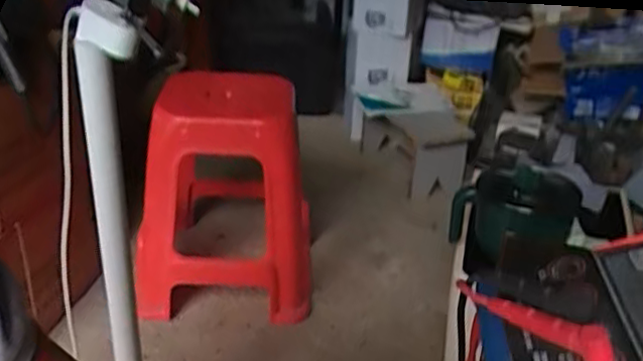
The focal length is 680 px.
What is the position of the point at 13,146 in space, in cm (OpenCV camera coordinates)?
(-50.2, -5.5, 110.9)

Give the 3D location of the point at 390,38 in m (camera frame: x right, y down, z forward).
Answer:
(0.220, -0.451, 2.165)

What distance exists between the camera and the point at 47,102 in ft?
3.908

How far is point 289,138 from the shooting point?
1463 millimetres

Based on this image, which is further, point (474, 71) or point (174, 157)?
point (474, 71)

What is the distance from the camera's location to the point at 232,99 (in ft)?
4.666

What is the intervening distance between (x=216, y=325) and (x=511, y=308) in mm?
1221

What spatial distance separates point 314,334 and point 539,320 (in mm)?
1203

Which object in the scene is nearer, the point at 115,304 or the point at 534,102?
the point at 115,304

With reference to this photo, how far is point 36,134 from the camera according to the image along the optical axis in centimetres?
113.8

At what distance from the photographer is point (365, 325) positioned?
1443 millimetres

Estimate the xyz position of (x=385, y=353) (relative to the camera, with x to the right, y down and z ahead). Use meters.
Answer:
(0.129, 0.348, 1.367)

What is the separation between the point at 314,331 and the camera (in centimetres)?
142.5

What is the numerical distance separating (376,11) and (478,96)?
44.7 centimetres

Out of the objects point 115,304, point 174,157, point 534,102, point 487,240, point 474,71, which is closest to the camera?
point 115,304

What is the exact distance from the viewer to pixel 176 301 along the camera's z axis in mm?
1493

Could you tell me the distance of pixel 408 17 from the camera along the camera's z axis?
92.87 inches

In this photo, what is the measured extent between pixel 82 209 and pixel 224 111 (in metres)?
0.601

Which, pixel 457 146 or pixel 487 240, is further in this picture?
pixel 457 146

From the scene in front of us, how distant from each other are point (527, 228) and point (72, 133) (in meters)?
0.672

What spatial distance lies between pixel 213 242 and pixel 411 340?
619mm

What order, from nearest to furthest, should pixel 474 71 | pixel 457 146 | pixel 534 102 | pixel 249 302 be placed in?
pixel 249 302 < pixel 457 146 < pixel 534 102 < pixel 474 71

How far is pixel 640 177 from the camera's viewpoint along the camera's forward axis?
1.582m
